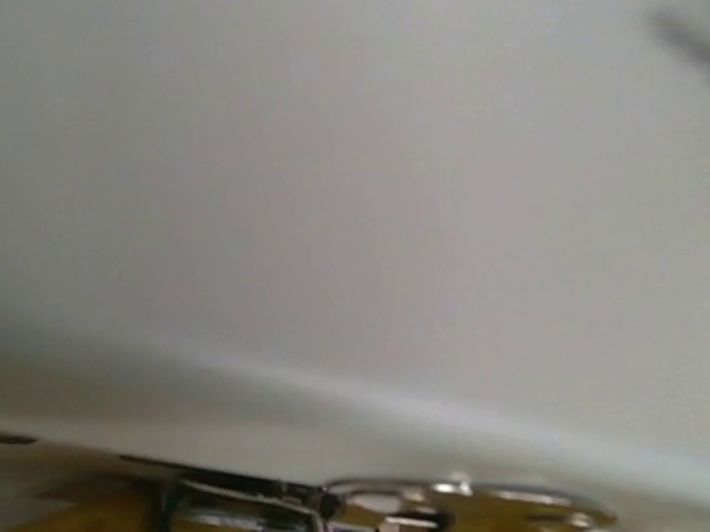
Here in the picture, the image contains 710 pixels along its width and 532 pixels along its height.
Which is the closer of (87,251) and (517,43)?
(87,251)

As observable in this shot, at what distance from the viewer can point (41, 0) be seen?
0.038 meters

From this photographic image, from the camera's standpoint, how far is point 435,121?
0.050 metres

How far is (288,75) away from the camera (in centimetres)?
4.4

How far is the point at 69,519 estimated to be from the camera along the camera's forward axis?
0.079m

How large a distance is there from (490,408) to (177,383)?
2.0 centimetres

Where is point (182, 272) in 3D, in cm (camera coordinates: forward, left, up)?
(3.8, 0.9, 0.0)

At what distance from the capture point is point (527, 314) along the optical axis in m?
0.050

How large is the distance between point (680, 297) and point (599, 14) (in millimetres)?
24

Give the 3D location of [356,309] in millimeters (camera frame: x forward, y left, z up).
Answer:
(43, 0, -2)

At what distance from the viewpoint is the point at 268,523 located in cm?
8.1

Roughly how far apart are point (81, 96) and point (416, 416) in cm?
2.6

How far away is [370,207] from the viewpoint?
45 mm

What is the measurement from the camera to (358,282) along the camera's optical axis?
43 millimetres

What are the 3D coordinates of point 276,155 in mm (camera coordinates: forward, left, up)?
(42, 4, 6)

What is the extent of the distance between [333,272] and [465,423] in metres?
0.012

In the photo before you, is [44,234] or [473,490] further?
[473,490]

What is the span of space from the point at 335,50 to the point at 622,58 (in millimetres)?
30

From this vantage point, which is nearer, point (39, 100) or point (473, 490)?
point (39, 100)

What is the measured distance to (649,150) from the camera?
0.064 metres
